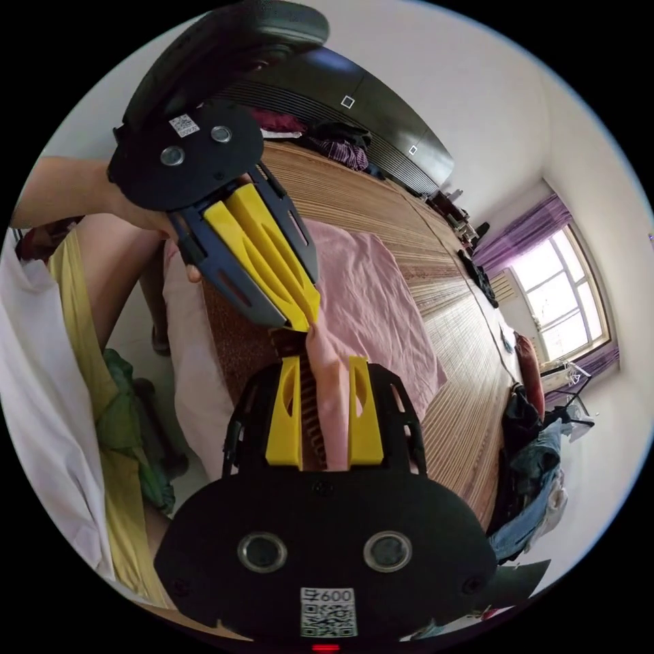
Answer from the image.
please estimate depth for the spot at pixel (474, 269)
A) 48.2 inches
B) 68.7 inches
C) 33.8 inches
A
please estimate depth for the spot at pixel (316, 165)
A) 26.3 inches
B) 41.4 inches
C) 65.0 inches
A
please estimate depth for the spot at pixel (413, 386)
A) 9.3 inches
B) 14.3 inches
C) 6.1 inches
B
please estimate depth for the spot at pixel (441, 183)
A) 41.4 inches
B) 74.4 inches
B
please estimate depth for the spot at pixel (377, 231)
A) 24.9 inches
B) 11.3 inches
A
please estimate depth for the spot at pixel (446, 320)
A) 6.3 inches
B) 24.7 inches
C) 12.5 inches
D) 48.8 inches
B
